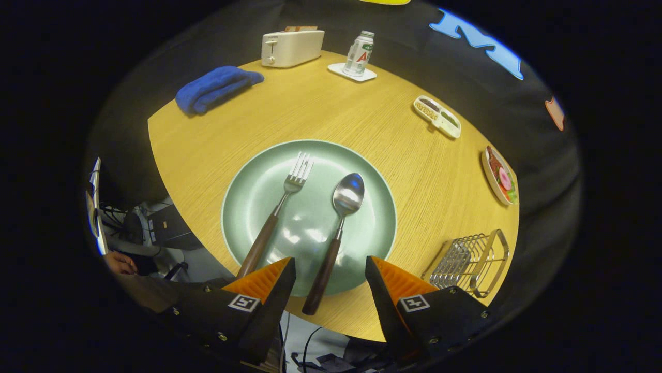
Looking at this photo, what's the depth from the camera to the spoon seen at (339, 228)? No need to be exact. around 19 centimeters
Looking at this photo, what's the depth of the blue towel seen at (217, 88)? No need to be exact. around 22 centimeters
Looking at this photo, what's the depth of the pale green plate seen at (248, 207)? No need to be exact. around 19 centimeters
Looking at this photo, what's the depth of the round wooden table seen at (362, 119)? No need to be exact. around 31 centimeters
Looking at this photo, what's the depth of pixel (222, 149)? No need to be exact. around 22 centimeters
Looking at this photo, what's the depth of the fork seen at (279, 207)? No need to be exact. around 18 centimeters
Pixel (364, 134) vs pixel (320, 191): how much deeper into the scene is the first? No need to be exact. around 7 centimeters
